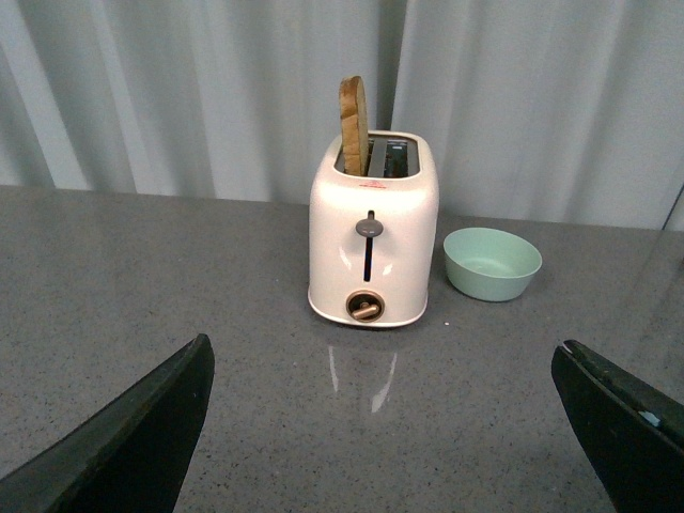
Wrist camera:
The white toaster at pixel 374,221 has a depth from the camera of 14.7 in.
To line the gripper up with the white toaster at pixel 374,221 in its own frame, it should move 0.8 in to the right and 3.4 in down.
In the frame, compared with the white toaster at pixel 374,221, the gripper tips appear lower.
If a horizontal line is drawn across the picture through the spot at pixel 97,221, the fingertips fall below it.
